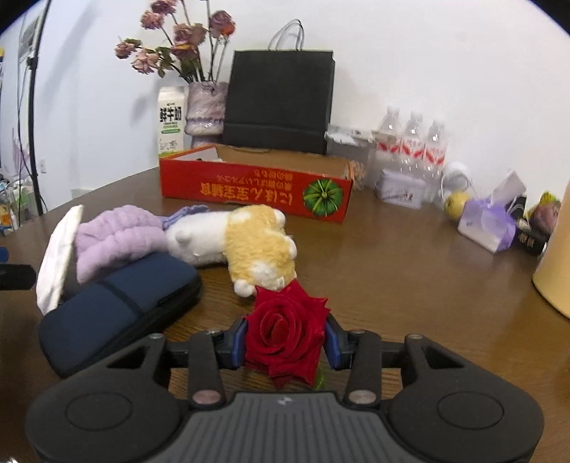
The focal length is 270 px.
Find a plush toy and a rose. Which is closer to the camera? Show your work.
Plush toy: pixel (246, 242), depth ≈ 21.1 cm
Rose: pixel (287, 333), depth ≈ 11.8 cm
Depths: 11.8 < 21.1
Answer: rose
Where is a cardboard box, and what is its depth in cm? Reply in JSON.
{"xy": [255, 191], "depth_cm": 39.4}
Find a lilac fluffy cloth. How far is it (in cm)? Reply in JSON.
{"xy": [114, 239], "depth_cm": 18.8}
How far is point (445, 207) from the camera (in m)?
0.501
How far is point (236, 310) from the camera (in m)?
0.208
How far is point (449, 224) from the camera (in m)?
0.475
